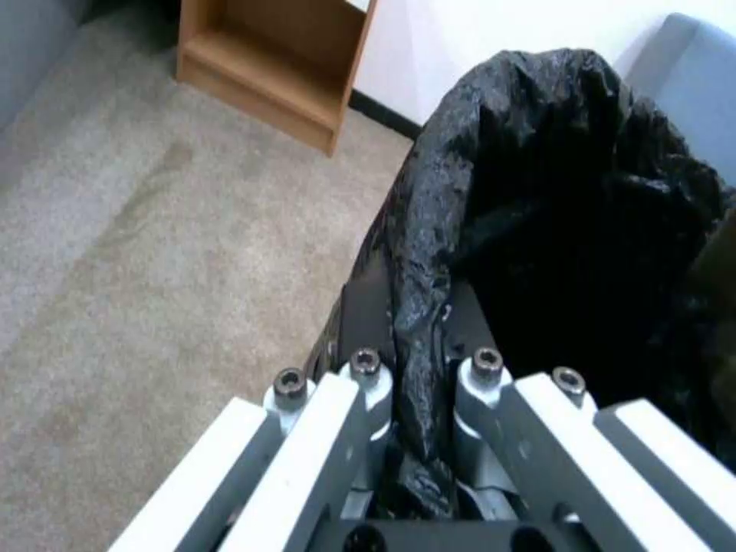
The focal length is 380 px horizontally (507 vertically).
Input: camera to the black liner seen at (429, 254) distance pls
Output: Maybe 0.11m.
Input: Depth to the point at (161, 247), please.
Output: It's roughly 0.58m from the lens.
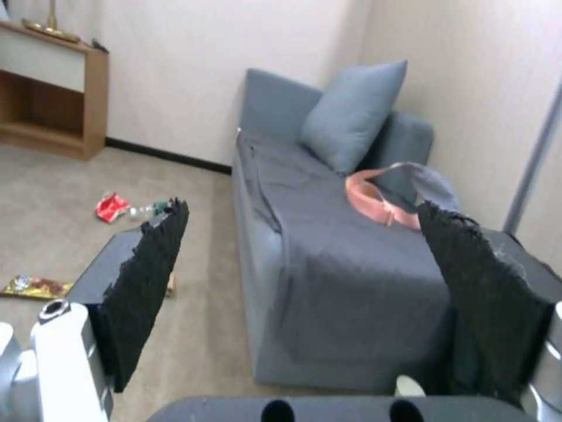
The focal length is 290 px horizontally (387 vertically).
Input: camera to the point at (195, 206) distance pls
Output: Maybe 1.48m.
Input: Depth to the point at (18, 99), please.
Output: It's roughly 1.55m from the lens.
